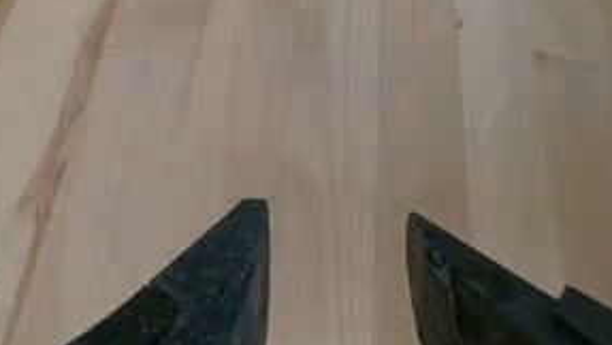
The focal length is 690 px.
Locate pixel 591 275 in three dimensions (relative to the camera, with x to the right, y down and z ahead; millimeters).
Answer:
(133, 47, 337)

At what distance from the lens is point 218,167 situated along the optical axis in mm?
311

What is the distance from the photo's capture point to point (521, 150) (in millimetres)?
362

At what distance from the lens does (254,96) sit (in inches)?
13.12

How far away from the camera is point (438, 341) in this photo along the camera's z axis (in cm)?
9.4

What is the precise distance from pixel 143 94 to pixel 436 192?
0.145 meters

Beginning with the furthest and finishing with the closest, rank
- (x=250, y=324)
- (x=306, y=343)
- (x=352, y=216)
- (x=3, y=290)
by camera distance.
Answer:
(x=352, y=216)
(x=306, y=343)
(x=3, y=290)
(x=250, y=324)

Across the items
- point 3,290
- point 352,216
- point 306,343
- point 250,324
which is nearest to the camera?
point 250,324

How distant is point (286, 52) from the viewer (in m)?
0.352

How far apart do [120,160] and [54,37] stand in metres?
0.073

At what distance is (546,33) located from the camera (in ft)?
1.348

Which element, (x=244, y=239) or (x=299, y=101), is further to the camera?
(x=299, y=101)

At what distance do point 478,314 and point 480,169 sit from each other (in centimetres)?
27.9

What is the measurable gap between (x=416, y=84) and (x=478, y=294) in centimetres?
29.4

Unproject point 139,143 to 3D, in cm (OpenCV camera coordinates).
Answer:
(-7.4, -1.3, 30.5)

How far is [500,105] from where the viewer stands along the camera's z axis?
374mm

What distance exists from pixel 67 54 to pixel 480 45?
0.224m

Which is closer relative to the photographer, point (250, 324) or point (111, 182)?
point (250, 324)

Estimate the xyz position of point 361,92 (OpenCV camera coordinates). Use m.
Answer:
(0.028, -0.041, 0.353)

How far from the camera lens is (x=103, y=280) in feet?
0.896

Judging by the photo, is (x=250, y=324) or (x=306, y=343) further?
(x=306, y=343)

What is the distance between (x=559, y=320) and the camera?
7.1 cm

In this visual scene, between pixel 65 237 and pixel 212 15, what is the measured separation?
13.9 centimetres
